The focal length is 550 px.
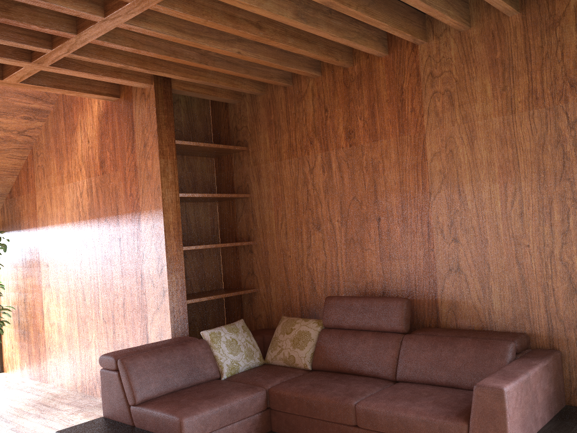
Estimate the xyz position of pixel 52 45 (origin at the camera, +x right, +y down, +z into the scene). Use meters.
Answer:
(-1.29, -0.94, 3.09)

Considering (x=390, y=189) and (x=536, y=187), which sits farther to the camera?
(x=390, y=189)

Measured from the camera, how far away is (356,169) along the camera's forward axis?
375 cm

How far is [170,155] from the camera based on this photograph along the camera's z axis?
3.91 meters

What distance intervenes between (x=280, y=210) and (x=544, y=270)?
1.97 m

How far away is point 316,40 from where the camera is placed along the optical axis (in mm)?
3473

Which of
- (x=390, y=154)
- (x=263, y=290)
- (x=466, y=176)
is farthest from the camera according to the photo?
(x=263, y=290)

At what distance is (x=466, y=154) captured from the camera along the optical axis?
3.21 m

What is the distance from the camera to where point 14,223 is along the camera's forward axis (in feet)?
18.1

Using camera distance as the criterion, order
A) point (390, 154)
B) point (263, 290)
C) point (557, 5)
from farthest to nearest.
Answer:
point (263, 290) → point (390, 154) → point (557, 5)

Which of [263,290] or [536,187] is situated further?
[263,290]

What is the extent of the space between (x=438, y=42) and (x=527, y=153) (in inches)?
34.5

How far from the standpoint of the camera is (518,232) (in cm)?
302

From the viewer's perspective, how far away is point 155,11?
294 cm

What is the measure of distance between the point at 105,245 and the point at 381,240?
217 cm

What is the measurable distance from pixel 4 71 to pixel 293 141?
1939 mm

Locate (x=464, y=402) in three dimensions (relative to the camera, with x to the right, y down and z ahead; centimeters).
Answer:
(85, 89, 263)

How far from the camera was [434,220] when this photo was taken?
336 centimetres

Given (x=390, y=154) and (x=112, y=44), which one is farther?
(x=390, y=154)

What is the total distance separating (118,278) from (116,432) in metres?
1.44

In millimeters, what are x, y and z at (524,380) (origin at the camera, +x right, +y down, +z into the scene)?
(1060, 736, 2449)

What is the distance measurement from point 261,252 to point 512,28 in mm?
2378

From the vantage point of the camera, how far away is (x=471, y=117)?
10.5ft
